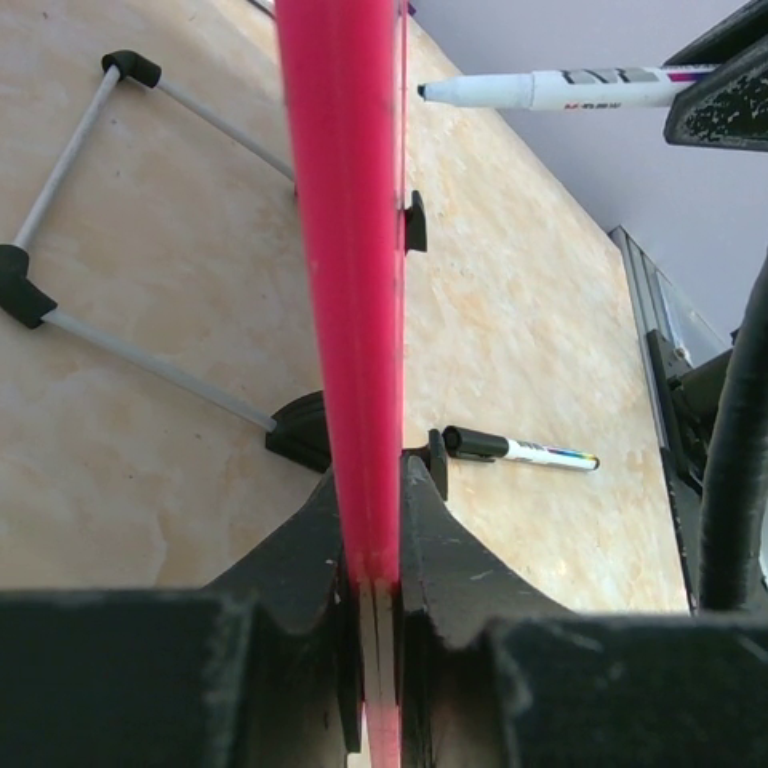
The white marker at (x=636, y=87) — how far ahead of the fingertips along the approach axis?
about 10 cm
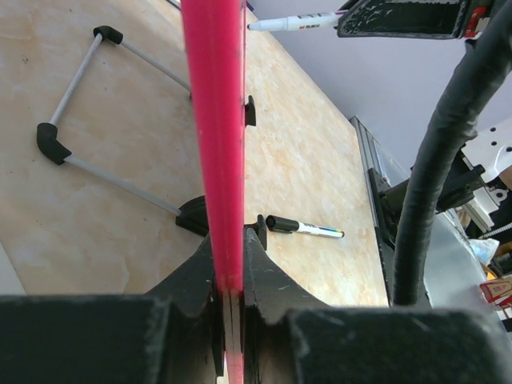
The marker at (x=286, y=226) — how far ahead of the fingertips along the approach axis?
about 11 cm
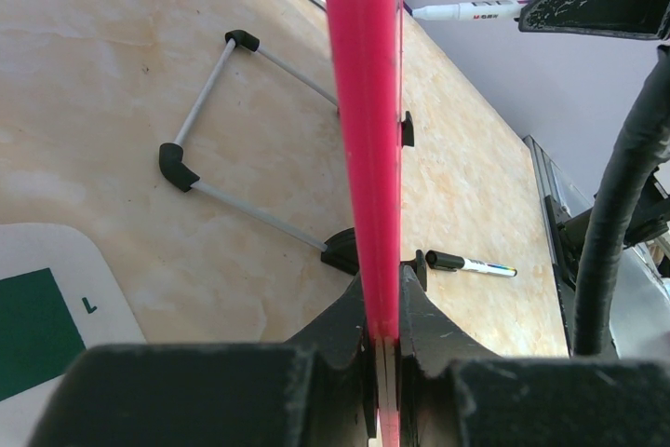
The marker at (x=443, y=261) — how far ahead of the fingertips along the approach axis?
about 11 cm
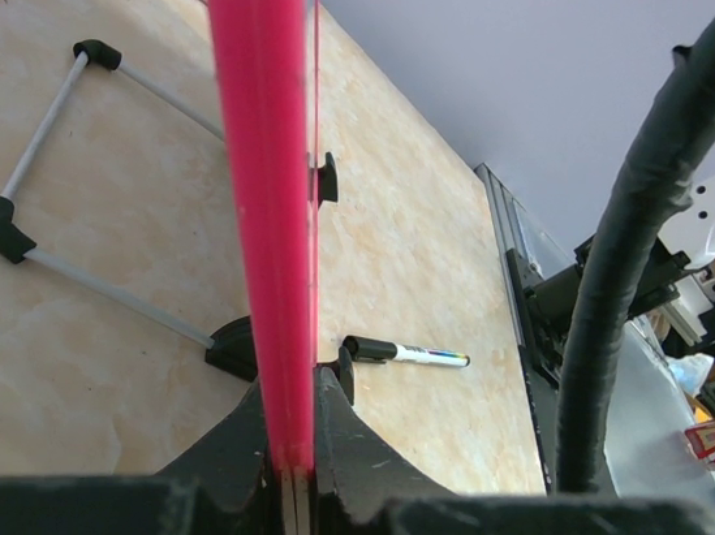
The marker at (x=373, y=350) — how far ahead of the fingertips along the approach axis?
about 11 cm
